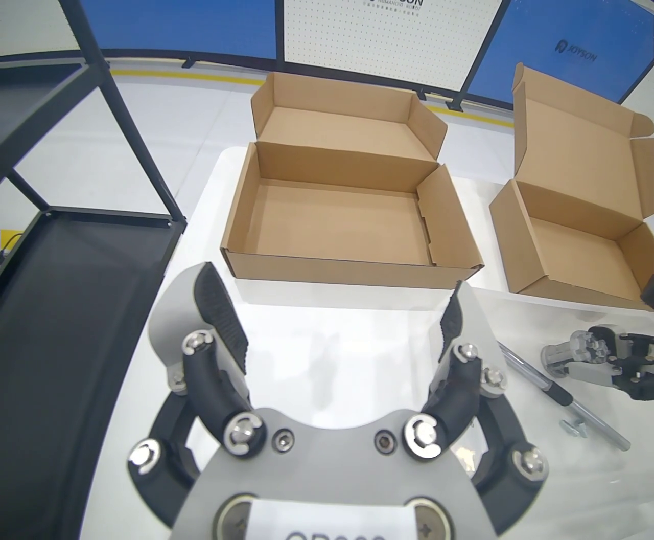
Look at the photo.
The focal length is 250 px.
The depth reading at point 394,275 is 32.4 cm.
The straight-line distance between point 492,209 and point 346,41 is 180.1 cm.
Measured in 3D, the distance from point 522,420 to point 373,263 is 26.6 cm.
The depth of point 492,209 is 45.6 cm.
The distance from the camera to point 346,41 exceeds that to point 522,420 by 126.9 cm.
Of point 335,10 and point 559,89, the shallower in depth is point 559,89.
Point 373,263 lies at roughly 29.7 cm from the camera.
